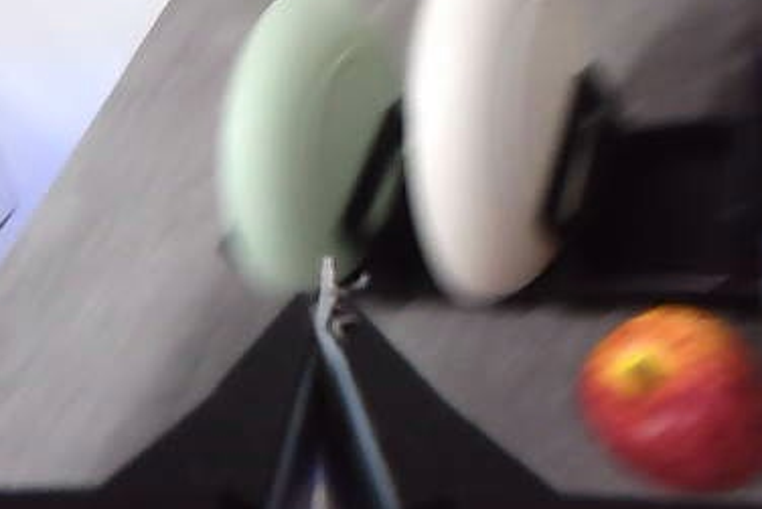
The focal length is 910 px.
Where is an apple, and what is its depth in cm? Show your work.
Position in the image: (675, 392)
Edges: (614, 455), (750, 353)
Size in the image = √((750 - 614)² + (455 - 353)²) = 170 px
Physical size ≈ 6.8 cm
Distance = focal length × physical size / size in the image = 910 × 6.8 / 170 = 36.4 cm
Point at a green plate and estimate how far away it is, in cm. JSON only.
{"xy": [315, 78], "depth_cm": 51.2}
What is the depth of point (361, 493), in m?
0.093
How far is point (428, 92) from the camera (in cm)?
37.7
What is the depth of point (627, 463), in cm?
36.8
